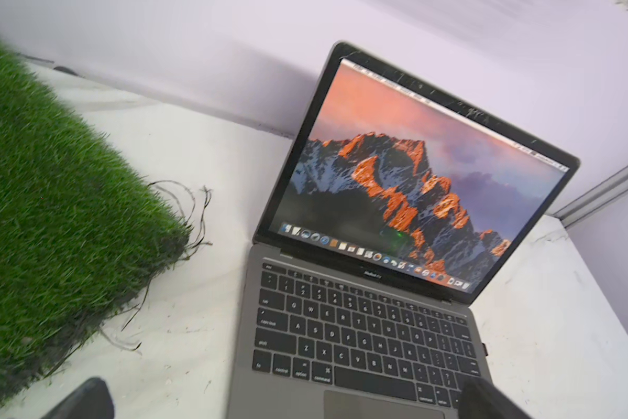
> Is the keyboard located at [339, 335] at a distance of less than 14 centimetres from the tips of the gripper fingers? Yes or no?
no
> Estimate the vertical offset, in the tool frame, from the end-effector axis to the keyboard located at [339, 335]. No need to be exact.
down 19 centimetres
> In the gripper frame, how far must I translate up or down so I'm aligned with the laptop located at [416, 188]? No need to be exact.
down 7 centimetres
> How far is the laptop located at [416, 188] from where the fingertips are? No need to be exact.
~31 centimetres
